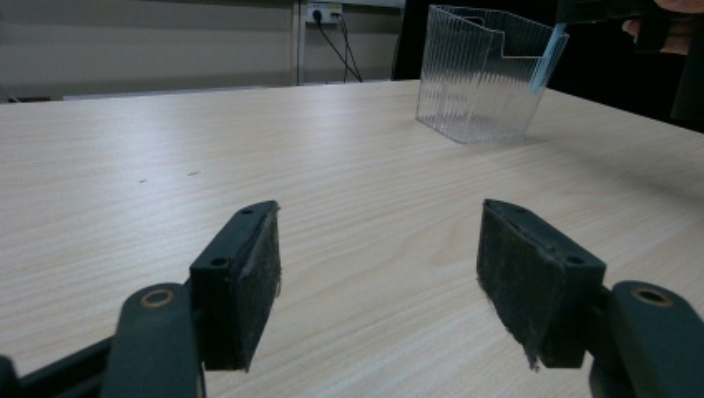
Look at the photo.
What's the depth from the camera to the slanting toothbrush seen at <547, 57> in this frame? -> 34.1 centimeters
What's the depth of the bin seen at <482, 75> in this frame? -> 31.7 centimeters
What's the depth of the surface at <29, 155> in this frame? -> 25.7 centimeters
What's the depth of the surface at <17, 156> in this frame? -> 25.2 centimeters
